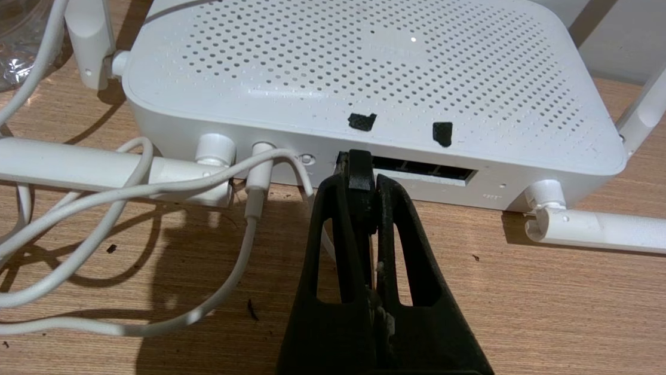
Relative to the spot at (257,125), the router seen at (362,73) is further back by 2.2 centimeters.
Relative to the camera, the spot at (177,239) sits at a depth of 14.9 centimeters.
Going straight from the spot at (14,77) to the router seen at (362,73) covers 14.8 centimeters.
